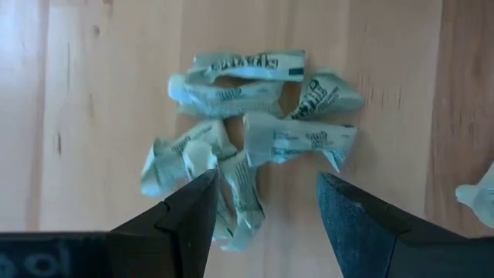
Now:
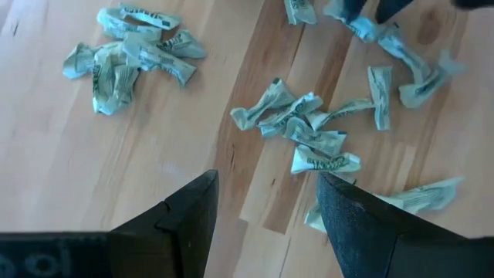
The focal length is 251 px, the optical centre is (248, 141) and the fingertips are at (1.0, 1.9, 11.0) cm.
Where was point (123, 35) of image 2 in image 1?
[218, 111]
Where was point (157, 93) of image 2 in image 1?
[296, 188]
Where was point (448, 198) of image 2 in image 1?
out of view
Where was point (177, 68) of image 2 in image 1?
[337, 146]
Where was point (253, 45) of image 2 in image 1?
[447, 61]
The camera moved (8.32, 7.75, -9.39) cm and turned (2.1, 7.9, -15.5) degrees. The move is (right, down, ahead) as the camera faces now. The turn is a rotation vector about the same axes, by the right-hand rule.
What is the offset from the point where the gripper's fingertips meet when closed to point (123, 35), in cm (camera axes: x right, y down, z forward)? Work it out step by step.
Match in image 1: (218, 111)
Lens distortion: small
Without the rotation = (218, 111) rotated by (-2.1, -7.9, 15.5) degrees = (191, 108)
Shift in y = 108 - 35 = 73 px
Pixels from centre = 108 - 141 = -33 px
Depth = (focal length * move down - pixels from centre * move ahead) / shift = (251 * 7.75 - (-33) * (-9.39)) / 73 = (1945.25 - 309.87) / 73 = 1635.38 / 73 = 22.4 cm
Right of the camera: about -11.3 cm
Down from the camera: about -9.6 cm
From the fingertips = (right, down, depth) - fingertips = (-11.3, -9.6, 22.4) - (1.0, 1.9, 11.0) = (-12.3, -11.5, 11.4) cm
Is that point where the fingertips would close? no
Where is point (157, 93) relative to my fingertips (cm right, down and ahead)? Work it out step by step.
Match in image 1: (296, 188)
Lens distortion: small
Without the rotation = (296, 188) rotated by (-2.1, -7.9, 15.5) degrees = (246, 203)
Shift in y = 203 - 93 = 110 px
Pixels from centre = 203 - 141 = 62 px
Depth = (focal length * move down - pixels from centre * move ahead) / shift = (251 * 7.75 - 62 * (-9.39)) / 110 = (1945.25 - (-582.18)) / 110 = 2527.43 / 110 = 23.0 cm
Right of the camera: about -8.5 cm
Down from the camera: about -4.5 cm
From the fingertips = (right, down, depth) - fingertips = (-8.5, -4.5, 23.0) - (1.0, 1.9, 11.0) = (-9.5, -6.4, 12.0) cm
Is that point where the fingertips would close? no
